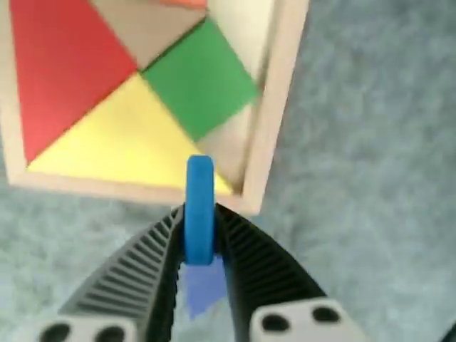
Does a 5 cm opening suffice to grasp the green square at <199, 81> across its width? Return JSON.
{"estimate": true}
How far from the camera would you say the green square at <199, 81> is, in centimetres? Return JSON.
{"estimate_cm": 13.8}
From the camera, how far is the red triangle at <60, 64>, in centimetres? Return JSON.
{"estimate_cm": 13.6}
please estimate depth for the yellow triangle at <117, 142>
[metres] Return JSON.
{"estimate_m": 0.149}
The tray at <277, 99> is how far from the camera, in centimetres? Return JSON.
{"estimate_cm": 14.1}
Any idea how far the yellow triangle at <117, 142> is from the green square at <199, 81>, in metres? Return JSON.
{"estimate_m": 0.047}
